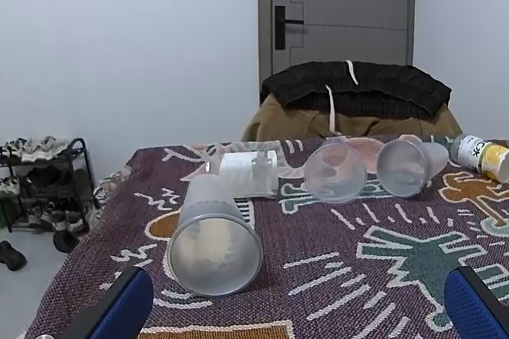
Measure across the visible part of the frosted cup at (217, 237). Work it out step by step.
Real span ≈ 8.1 cm
Edge pixels: (177, 224), (262, 253)
Span in the image = √((262 - 177)² + (253 - 224)²) = 90 px
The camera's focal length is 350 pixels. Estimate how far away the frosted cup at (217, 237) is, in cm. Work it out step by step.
Distance from the camera = focal length × real span / span in the image = 350 × 8.1 / 90 = 31.5 cm
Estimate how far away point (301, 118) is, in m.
0.861
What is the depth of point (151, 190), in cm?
51.3
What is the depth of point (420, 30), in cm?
178.8
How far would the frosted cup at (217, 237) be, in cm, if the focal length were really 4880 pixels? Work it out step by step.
Distance from the camera = focal length × real span / span in the image = 4880 × 8.1 / 90 = 439.2 cm
